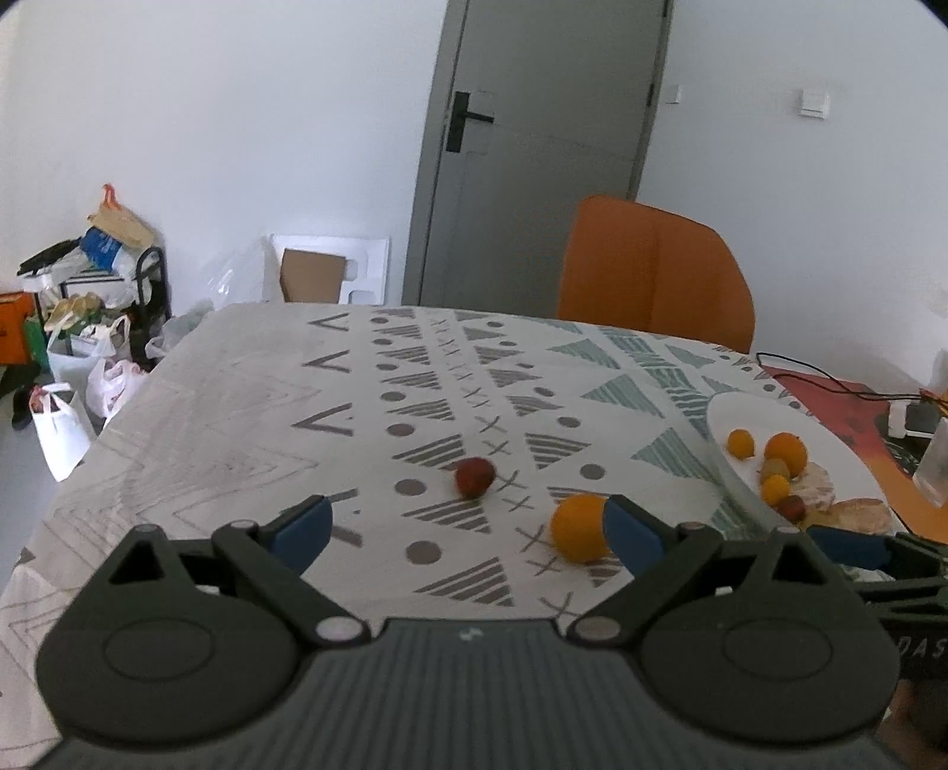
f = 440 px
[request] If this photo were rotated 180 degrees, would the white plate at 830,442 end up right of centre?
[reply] no
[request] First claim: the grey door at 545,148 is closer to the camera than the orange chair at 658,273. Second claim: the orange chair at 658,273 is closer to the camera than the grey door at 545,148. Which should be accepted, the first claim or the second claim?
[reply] the second claim
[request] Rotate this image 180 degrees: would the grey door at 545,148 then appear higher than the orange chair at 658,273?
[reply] no
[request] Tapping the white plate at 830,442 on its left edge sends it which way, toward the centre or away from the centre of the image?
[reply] away from the centre
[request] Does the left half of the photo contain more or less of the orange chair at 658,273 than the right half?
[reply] less
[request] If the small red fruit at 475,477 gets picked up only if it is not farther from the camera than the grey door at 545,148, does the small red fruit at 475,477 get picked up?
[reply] yes
